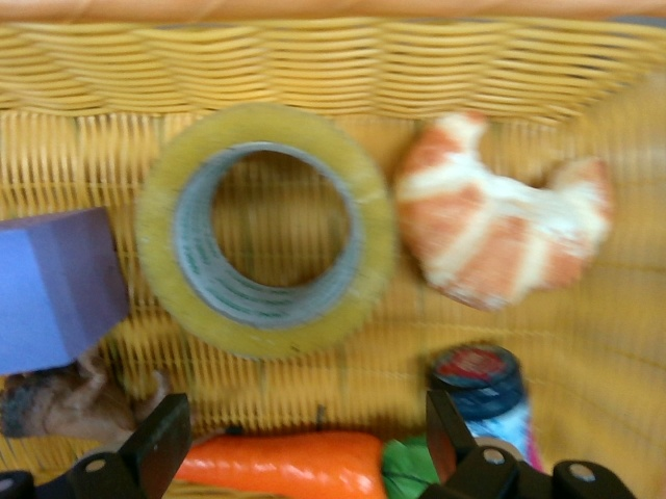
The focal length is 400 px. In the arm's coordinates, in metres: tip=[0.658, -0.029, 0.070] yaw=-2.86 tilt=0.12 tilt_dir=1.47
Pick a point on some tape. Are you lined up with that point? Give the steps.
Tape: pixel (241, 316)
Spot straight below the gripper: (320, 331)
Offset right in the picture ≈ -0.033 m
Offset up in the picture ≈ 0.023 m
Picture right, in the arm's axes = (cos(yaw), sin(yaw)) = (cos(-2.86), sin(-2.86)) = (-0.961, -0.278)
Picture up, in the arm's axes = (-sin(yaw), cos(yaw)) = (0.278, -0.961)
Move = offset right × picture right + offset up × picture up = -0.033 × (-0.961, -0.278) + 0.023 × (0.278, -0.961) = (0.038, -0.013) m
Goal = tip + move = (0.658, -0.029) + (0.038, -0.013) = (0.696, -0.042) m
Distance to move = √(0.038² + (-0.013)²) = 0.040 m
Lined up (within 0.02 m)? 0.040 ≥ 0.02, so no
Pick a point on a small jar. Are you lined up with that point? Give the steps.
Small jar: pixel (480, 374)
Spot straight below the gripper: (320, 331)
Offset right in the picture ≈ 0.084 m
Offset up in the picture ≈ -0.014 m
Picture right, in the arm's axes = (cos(yaw), sin(yaw)) = (cos(-2.86), sin(-2.86)) = (-0.961, -0.278)
Picture up, in the arm's axes = (-sin(yaw), cos(yaw)) = (0.278, -0.961)
Move = offset right × picture right + offset up × picture up = 0.084 × (-0.961, -0.278) + (-0.014) × (0.278, -0.961) = (-0.085, -0.010) m
Goal = tip + move = (0.658, -0.029) + (-0.085, -0.010) = (0.573, -0.039) m
Distance to move = √((-0.085)² + (-0.010)²) = 0.086 m
Lined up (within 0.02 m)? 0.086 ≥ 0.02, so no
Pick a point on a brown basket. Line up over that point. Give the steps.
Brown basket: pixel (96, 96)
Spot straight below the gripper: (320, 331)
Offset right in the picture ≈ -0.106 m
Offset up in the picture ≈ 0.125 m
Picture right, in the arm's axes = (cos(yaw), sin(yaw)) = (cos(-2.86), sin(-2.86)) = (-0.961, -0.278)
Picture up, in the arm's axes = (-sin(yaw), cos(yaw)) = (0.278, -0.961)
Move = offset right × picture right + offset up × picture up = -0.106 × (-0.961, -0.278) + 0.125 × (0.278, -0.961) = (0.137, -0.091) m
Goal = tip + move = (0.658, -0.029) + (0.137, -0.091) = (0.795, -0.120) m
Distance to move = √(0.137² + (-0.091)²) = 0.164 m
Already lined up (within 0.02 m)? 0.164 ≥ 0.02, so no
